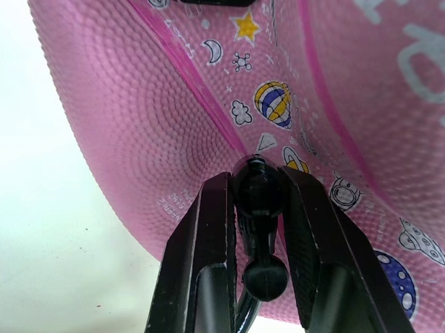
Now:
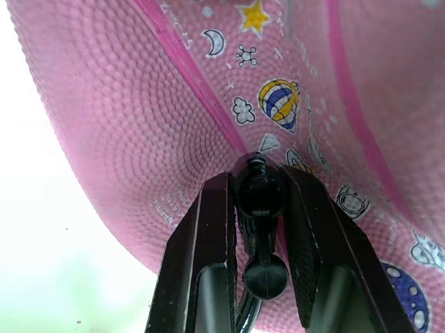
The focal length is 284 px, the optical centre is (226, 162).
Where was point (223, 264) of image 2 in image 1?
on the gripper
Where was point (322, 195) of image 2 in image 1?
on the gripper
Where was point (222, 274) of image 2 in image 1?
on the gripper
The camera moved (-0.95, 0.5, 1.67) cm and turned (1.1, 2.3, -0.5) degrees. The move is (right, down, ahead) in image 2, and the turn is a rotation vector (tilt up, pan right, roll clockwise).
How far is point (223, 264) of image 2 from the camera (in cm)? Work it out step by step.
Same point in image 1: it moves with the camera, so can't triangulate
Estimated depth ≈ 6.0 cm
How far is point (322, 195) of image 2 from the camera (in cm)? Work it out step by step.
Same point in image 1: it moves with the camera, so can't triangulate
Estimated depth ≈ 7.4 cm
